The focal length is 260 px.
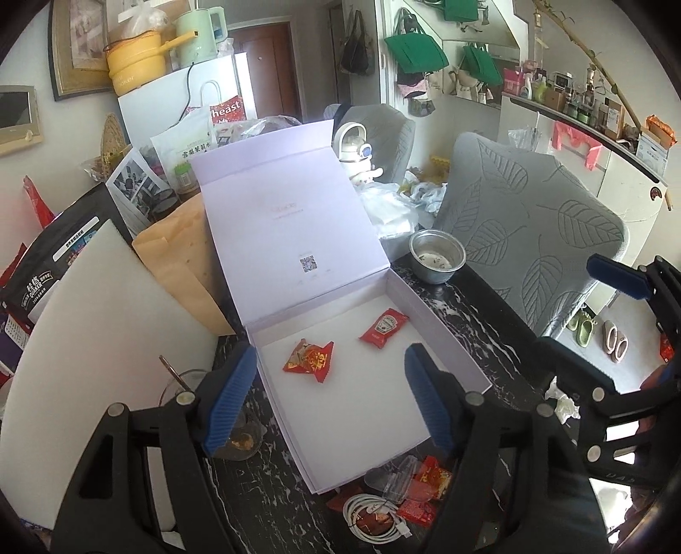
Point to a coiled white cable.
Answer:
(375,516)

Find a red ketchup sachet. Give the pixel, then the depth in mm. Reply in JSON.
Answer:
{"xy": [384, 328], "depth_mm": 361}

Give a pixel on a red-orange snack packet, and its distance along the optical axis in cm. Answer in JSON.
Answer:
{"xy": [310, 360], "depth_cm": 30.4}

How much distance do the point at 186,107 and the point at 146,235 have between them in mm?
765

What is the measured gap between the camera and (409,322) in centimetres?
37.0

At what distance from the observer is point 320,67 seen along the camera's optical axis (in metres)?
2.557

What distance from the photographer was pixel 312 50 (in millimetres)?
2450

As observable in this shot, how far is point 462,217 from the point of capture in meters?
0.534

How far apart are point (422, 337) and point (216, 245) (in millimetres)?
315

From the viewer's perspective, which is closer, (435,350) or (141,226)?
(435,350)

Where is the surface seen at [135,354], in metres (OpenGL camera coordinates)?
(-0.213, -0.088, -0.215)

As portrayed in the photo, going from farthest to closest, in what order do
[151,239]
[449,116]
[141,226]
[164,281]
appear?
[449,116] > [141,226] > [164,281] > [151,239]

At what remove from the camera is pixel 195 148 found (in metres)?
0.551

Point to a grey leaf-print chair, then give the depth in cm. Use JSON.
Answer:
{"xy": [532, 239], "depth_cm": 40.6}

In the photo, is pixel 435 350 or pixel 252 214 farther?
pixel 252 214

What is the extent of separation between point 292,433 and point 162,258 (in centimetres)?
25.9

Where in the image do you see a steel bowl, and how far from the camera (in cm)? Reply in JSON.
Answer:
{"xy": [437, 256], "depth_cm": 45.7}

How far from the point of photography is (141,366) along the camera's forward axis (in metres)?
0.217

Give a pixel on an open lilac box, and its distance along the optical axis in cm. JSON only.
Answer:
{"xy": [443, 337], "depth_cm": 30.4}

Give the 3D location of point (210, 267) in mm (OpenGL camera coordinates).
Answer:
(-184, 9, -368)

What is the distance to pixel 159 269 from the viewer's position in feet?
0.901

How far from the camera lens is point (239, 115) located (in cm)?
80.5

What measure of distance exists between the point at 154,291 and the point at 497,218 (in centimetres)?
62.4
